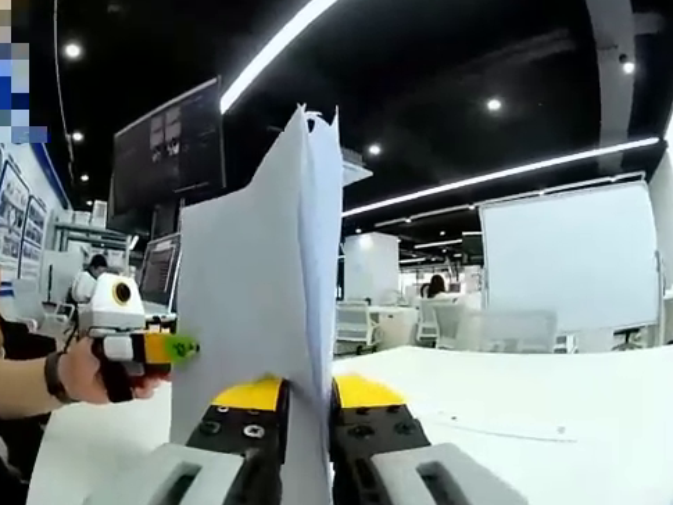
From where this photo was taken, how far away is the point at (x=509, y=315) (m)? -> ~0.967 m
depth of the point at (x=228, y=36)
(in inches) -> ~70.1 in
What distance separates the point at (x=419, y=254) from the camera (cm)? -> ~563.8 cm
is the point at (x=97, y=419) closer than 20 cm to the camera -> No
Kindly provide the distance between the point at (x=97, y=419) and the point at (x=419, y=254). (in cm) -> ~572.9 cm
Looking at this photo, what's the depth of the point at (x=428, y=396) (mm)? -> ~551 mm
